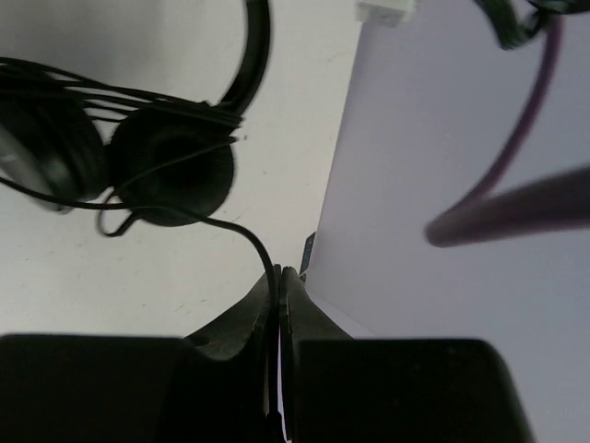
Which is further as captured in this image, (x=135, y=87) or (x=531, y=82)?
(x=531, y=82)

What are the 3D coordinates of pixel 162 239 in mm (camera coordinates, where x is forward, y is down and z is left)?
(377, 13, 139)

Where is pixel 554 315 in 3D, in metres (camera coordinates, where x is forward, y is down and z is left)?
(0.517, 0.127, -0.375)

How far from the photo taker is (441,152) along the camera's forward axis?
509 mm

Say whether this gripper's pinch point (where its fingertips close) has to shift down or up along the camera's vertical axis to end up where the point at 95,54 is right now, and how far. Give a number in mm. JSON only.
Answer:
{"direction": "up", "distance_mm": 130}

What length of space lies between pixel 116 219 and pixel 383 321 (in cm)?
55.1

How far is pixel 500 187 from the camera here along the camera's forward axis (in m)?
0.482

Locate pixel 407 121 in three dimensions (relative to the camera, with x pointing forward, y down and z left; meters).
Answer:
(0.516, -0.152, -0.162)

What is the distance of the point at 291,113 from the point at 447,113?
8.25 inches

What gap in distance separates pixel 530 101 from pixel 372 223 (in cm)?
29.9

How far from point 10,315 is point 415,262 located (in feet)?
1.820

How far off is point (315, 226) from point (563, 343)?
43.9 centimetres

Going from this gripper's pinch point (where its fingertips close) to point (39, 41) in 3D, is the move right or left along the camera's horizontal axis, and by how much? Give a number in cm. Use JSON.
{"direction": "left", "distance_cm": 14.3}

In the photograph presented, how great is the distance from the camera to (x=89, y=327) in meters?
0.353

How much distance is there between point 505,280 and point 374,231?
0.218 m

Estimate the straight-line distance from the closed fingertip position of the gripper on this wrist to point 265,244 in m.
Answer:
0.424

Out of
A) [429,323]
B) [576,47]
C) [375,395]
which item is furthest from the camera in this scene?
[429,323]

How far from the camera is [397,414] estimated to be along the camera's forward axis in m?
0.029

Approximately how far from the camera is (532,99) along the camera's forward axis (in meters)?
0.414

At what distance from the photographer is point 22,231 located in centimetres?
25.5

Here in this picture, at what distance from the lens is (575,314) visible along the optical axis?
1.630ft

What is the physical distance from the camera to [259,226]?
1.742 ft

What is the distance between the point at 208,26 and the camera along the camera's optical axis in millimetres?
295

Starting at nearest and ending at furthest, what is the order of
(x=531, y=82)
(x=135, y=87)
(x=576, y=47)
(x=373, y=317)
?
(x=135, y=87), (x=576, y=47), (x=531, y=82), (x=373, y=317)

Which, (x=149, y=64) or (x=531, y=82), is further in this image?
(x=531, y=82)

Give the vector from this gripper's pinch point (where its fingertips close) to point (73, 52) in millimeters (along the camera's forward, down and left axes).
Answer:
(76, -127, 134)

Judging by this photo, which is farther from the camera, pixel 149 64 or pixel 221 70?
pixel 221 70
